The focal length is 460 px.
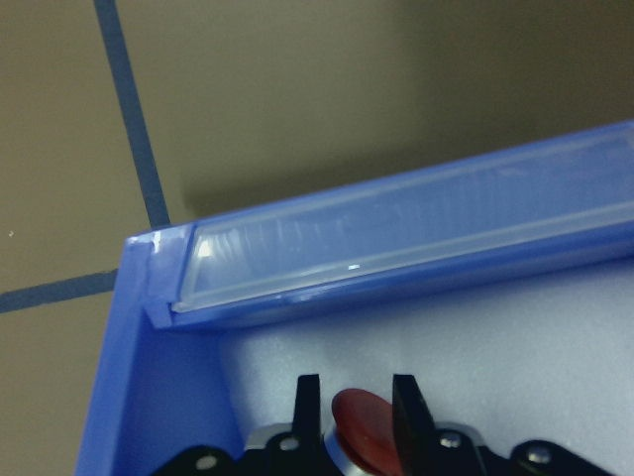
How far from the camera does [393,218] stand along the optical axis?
0.15 meters

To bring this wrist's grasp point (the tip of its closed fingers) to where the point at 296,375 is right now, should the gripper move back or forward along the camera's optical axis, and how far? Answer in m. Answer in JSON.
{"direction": "forward", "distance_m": 0.031}

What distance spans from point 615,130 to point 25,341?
0.914 feet

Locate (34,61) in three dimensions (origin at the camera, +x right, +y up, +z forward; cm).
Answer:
(-13.6, 8.3, 21.6)

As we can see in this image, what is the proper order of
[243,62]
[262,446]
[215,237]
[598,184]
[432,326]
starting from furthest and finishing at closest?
[243,62] → [432,326] → [215,237] → [598,184] → [262,446]

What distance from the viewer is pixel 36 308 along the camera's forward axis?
0.765 feet

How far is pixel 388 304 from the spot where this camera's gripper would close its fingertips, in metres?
0.04

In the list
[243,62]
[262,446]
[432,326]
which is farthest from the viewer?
[243,62]

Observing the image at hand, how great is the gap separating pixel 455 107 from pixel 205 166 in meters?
0.11

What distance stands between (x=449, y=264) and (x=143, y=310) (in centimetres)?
9.9

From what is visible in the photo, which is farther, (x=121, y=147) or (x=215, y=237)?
(x=121, y=147)

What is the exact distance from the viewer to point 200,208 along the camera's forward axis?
21.5 centimetres

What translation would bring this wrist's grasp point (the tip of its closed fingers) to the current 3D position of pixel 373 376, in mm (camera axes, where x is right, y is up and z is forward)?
(10, 2, 27)

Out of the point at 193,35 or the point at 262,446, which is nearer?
the point at 262,446

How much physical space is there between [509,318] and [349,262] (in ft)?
0.25

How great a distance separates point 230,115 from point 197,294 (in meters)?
0.09

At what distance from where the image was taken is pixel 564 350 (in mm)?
176

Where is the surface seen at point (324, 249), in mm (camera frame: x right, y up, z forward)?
(1, -4, 148)

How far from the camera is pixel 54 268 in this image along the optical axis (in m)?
0.23

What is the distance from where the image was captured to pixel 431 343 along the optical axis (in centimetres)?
18.3

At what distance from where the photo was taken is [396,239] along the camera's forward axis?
14.4 cm

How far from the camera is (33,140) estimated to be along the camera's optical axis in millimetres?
221

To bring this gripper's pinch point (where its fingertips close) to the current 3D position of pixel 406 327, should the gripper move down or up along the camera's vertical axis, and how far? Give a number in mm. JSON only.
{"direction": "up", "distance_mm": 22}

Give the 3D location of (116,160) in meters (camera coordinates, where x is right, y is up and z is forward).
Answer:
(-0.097, 0.036, 0.217)

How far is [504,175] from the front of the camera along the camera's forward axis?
14.7 cm

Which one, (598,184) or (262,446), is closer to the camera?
(262,446)

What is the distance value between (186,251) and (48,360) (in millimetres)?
135
